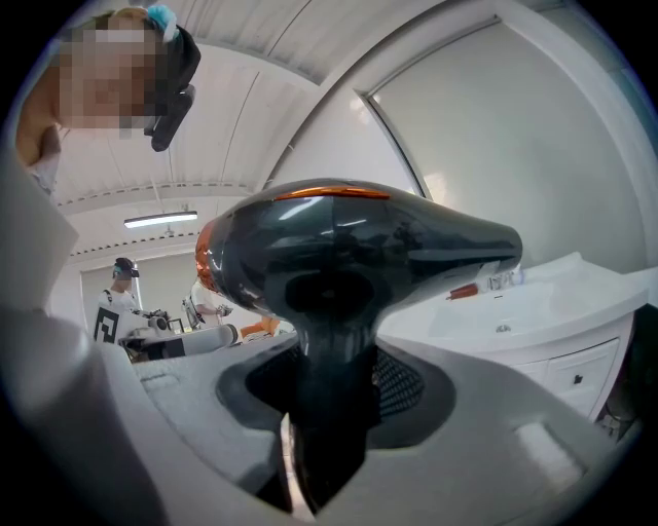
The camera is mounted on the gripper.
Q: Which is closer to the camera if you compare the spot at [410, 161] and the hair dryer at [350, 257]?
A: hair dryer at [350, 257]
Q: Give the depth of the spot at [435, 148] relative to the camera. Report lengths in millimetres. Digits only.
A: 810
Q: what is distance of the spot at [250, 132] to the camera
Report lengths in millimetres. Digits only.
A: 1535
